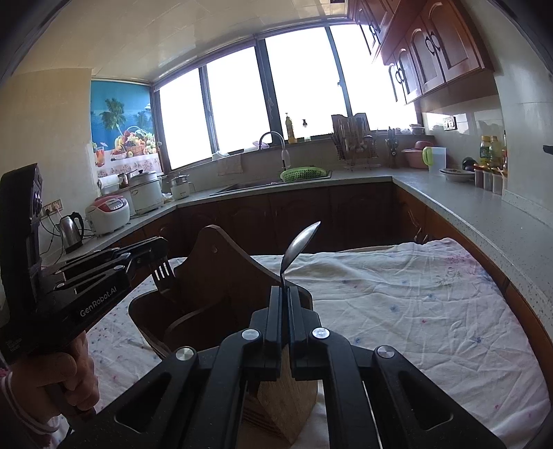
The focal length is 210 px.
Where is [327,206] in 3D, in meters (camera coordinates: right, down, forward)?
(0.260, -0.172, 1.156)

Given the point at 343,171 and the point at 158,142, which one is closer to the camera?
the point at 343,171

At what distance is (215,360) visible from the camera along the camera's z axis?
0.062m

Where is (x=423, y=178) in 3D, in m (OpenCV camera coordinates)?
(0.691, -0.283, 0.840)

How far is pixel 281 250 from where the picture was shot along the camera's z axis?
1.336 m

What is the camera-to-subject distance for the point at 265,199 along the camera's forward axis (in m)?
1.232

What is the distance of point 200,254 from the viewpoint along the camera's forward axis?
0.158m

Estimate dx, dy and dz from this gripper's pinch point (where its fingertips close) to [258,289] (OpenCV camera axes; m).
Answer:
(-0.016, -0.002, 0.009)

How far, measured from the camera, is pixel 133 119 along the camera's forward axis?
1551 mm

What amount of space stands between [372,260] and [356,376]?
369 mm

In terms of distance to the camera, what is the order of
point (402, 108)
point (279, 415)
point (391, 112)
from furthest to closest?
point (391, 112)
point (402, 108)
point (279, 415)

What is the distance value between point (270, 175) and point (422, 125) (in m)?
1.422

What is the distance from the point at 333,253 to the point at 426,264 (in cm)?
20.1

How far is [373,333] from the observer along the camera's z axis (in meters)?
0.236

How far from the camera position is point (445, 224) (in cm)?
45.8

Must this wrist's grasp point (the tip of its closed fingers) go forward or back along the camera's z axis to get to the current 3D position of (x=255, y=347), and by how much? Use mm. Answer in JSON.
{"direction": "back", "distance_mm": 55}

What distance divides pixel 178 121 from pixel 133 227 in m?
1.500

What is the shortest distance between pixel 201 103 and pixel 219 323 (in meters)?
2.298

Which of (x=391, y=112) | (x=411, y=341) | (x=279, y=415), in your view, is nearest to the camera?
(x=279, y=415)

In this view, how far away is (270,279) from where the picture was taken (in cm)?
13.3

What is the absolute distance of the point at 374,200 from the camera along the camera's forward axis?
1.065m

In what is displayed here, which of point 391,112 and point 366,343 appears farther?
point 391,112

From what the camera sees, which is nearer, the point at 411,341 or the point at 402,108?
the point at 411,341

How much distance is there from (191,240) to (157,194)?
0.463m

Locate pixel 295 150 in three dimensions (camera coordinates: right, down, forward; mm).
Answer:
(115, -681, 1570)

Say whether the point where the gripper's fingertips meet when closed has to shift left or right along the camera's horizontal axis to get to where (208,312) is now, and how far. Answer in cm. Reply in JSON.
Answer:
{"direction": "left", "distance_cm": 5.3}

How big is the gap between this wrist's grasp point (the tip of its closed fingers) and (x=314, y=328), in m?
0.045
